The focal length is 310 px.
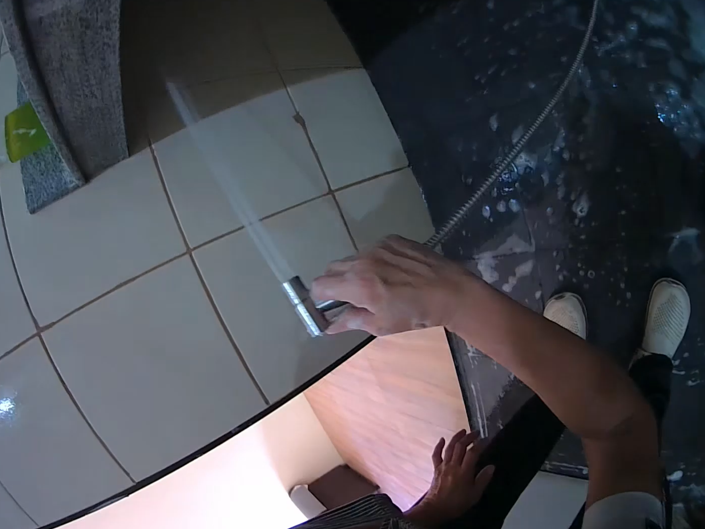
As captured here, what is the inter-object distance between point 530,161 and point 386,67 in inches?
16.48

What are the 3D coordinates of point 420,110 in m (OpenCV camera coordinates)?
(0.167, -0.365, 0.664)

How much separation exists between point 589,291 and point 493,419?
0.62m

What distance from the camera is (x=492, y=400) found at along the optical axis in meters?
0.90

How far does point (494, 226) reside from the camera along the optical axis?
66.2 centimetres

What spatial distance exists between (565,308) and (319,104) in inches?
27.25

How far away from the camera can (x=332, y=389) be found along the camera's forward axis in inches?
68.56

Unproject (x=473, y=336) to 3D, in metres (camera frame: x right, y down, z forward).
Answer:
(0.098, 0.057, 0.232)

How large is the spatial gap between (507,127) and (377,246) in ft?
1.59

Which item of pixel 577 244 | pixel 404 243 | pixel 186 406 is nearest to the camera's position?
pixel 404 243

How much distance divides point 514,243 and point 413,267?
20.07 inches

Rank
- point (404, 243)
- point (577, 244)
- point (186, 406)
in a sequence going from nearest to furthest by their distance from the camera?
point (404, 243)
point (186, 406)
point (577, 244)

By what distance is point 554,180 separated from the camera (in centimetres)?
50.9

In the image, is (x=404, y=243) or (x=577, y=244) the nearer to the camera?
(x=404, y=243)

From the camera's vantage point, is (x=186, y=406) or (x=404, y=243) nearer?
(x=404, y=243)

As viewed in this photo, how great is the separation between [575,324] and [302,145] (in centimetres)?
68.4

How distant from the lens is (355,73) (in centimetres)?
69.2

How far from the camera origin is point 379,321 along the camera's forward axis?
0.25 meters

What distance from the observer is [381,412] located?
1.43m

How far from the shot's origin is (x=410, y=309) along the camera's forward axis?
9.28 inches

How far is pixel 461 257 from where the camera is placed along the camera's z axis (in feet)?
2.47

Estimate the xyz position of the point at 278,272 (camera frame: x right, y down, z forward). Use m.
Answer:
(-0.065, 0.007, 0.270)
